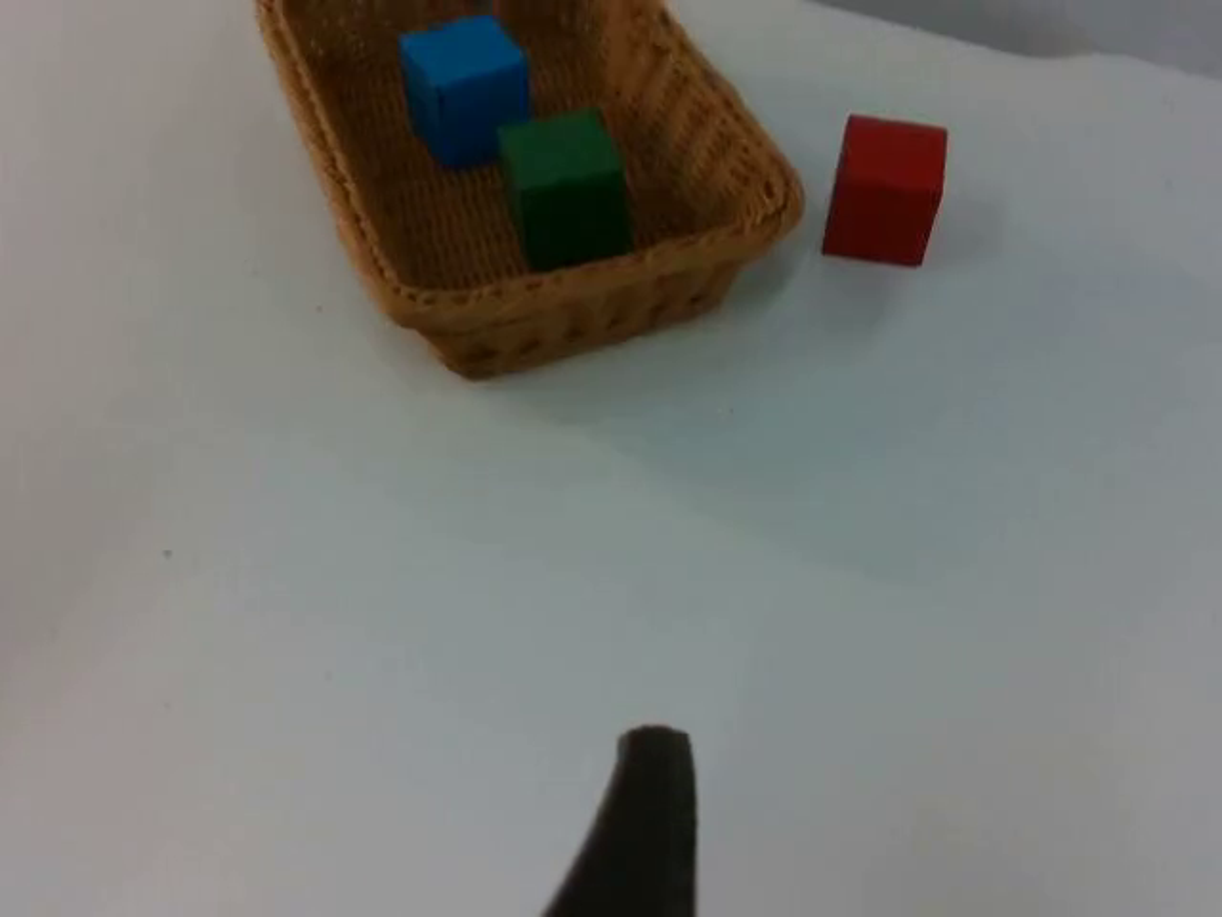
### I want to know how far the blue cube at (463,86) is from the camera. Answer in a sentence.
From the lens, the blue cube at (463,86) is about 22.1 inches away.

### What gripper opening do I need for the red cube at (883,186)? Answer in a sentence.
From the image, the width of the red cube at (883,186) is estimated at 1.9 inches.

### Depth to the basket, please. Answer in a sentence.
The picture puts the basket at a depth of 19.6 inches.

